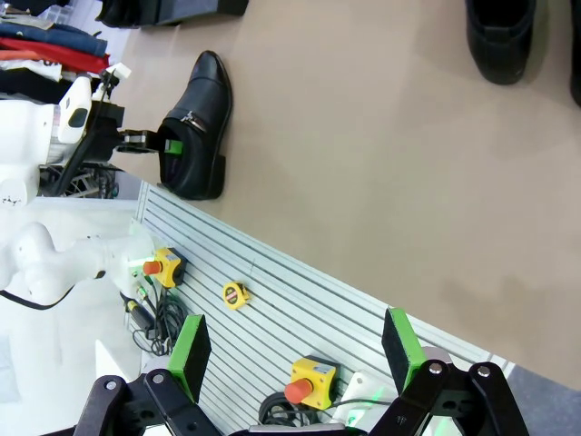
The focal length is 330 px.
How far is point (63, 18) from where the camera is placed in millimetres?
4723

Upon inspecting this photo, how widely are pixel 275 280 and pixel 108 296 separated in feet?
5.797

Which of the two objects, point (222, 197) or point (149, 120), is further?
point (149, 120)

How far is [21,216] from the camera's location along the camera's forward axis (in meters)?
1.411

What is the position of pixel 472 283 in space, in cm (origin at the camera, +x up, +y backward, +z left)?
(-6.7, -32.4, -20.2)

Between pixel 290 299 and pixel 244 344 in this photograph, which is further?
pixel 244 344

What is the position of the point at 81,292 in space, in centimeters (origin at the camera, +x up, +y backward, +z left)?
(-44.1, -177.0, 132.4)

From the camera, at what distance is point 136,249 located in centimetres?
86.6

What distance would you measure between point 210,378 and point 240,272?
0.329 m

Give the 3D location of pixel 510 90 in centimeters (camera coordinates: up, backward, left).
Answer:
(14.8, -28.8, -24.5)

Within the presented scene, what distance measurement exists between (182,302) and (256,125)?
1.844 feet

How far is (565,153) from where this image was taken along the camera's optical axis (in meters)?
0.257

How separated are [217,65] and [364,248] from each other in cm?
39.1

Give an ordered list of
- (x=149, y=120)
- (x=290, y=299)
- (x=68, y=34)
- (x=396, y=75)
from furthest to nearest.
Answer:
(x=68, y=34) → (x=149, y=120) → (x=290, y=299) → (x=396, y=75)

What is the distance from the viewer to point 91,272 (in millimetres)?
754

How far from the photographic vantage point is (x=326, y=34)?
424 mm

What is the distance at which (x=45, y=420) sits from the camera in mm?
1583

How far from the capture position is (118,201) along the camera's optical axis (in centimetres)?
206.7

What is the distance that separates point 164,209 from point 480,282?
0.817 meters

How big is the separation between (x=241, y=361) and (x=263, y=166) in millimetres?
479

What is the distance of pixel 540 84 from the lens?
0.870ft

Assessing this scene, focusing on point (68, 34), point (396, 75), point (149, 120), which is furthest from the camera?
point (68, 34)

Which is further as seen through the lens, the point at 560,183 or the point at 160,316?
the point at 160,316
